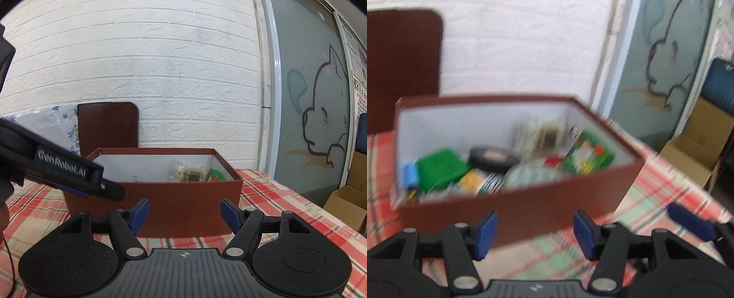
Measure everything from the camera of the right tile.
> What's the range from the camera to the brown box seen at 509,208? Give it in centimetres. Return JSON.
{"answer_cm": 19.8}
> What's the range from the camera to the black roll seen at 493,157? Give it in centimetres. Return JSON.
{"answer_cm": 32.4}
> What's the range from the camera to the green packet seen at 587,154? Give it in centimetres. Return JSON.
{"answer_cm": 33.8}
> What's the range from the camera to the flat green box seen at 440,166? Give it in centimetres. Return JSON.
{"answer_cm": 29.6}
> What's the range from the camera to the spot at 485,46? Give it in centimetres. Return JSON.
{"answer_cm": 45.3}
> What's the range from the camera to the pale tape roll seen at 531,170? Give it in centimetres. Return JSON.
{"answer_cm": 30.8}
